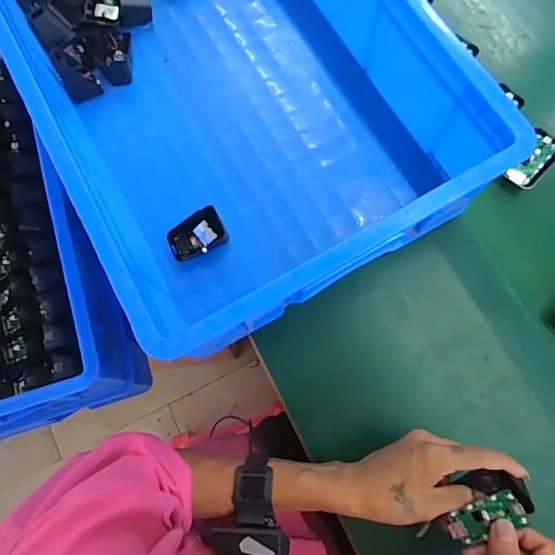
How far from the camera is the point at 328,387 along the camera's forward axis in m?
0.491

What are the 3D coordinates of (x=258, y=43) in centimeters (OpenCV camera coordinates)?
(-2.6, -31.6, 57.6)

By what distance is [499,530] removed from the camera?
14.37 inches

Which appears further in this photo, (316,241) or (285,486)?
(316,241)

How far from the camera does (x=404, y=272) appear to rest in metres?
0.519

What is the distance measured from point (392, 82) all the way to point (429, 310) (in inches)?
10.97

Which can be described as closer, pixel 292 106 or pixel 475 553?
pixel 475 553

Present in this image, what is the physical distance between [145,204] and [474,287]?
0.407 metres

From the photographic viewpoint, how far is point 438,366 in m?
0.488

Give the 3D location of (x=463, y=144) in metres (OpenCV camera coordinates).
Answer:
(0.197, -0.141, 0.455)

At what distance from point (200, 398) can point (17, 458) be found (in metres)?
0.513

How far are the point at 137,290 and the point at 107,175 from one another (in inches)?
8.93

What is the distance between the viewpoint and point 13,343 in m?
0.604

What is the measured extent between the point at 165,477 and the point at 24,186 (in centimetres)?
48.6

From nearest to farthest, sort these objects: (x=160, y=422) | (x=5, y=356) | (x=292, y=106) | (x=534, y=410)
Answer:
(x=534, y=410), (x=292, y=106), (x=5, y=356), (x=160, y=422)

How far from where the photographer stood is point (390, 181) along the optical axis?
524 mm

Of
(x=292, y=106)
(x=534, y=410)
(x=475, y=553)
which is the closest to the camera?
(x=475, y=553)

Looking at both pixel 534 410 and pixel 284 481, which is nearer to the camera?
pixel 284 481

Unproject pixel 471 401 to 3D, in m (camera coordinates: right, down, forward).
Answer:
(0.216, 0.139, 0.476)

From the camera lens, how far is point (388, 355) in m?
0.498

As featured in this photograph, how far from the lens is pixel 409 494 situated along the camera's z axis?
37.1 centimetres

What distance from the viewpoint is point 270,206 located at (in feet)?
1.717

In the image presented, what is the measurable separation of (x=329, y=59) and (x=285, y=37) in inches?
2.66
